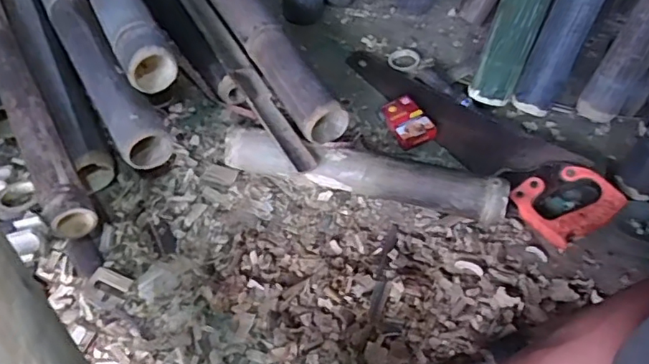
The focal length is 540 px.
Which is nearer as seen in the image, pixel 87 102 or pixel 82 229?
pixel 82 229

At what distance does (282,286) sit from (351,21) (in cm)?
58.3

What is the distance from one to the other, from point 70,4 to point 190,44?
0.196 meters

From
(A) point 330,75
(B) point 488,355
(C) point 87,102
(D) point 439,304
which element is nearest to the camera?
(B) point 488,355

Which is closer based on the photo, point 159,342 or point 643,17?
point 159,342

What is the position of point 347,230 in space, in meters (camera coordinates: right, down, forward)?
(0.032, 0.068, 0.754)

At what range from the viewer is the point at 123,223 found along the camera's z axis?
0.762 meters

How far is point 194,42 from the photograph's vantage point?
3.081 feet

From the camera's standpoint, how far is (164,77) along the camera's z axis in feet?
2.532

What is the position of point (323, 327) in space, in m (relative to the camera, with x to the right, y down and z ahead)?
(-0.001, 0.177, 0.654)

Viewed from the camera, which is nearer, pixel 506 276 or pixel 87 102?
pixel 506 276

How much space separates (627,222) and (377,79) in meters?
0.451

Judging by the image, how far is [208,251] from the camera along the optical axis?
74.0cm

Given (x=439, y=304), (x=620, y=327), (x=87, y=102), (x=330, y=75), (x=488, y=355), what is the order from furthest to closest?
(x=330, y=75) → (x=87, y=102) → (x=439, y=304) → (x=488, y=355) → (x=620, y=327)

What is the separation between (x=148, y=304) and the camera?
0.694m

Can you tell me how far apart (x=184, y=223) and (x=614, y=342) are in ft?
1.813

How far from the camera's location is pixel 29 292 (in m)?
0.566

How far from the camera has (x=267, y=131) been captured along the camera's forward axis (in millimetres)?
774

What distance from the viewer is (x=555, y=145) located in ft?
2.574

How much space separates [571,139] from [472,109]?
0.156 metres

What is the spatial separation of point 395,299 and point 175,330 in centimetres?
27.4

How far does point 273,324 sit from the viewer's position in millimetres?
662

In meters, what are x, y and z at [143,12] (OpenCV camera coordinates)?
(-0.272, -0.255, 0.806)
